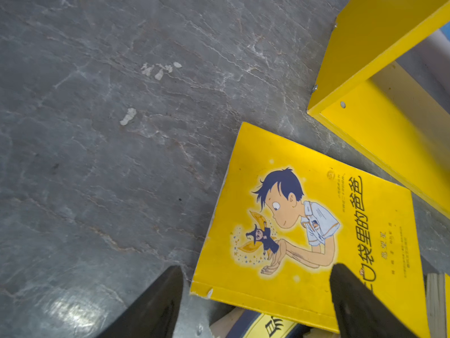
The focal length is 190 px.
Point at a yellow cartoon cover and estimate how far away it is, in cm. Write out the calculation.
Pixel: (316, 236)
Opposite edges: (215, 207), (422, 272)
Apparent size = √((422 - 215)² + (272 - 207)²) = 217 px
Real size ≈ 21.1 cm
Depth = focal length × real size / apparent size = 190 × 21.1 / 217 = 18.5 cm
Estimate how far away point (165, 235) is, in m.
0.16
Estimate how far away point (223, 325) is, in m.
0.15
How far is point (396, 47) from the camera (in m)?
0.15
